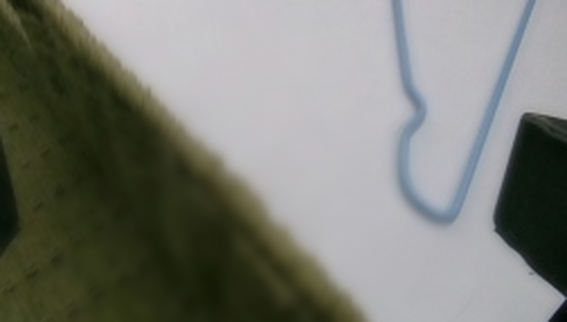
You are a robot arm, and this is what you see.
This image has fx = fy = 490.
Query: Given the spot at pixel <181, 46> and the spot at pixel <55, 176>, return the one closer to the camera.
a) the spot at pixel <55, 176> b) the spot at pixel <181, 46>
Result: a) the spot at pixel <55, 176>
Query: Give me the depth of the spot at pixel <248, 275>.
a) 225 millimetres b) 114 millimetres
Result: b) 114 millimetres
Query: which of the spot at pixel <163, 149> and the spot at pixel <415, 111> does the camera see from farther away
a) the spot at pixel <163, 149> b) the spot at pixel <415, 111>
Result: b) the spot at pixel <415, 111>
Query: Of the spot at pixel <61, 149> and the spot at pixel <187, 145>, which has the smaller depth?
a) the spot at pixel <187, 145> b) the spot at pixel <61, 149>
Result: a) the spot at pixel <187, 145>
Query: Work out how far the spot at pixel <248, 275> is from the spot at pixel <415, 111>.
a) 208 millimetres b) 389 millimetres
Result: a) 208 millimetres
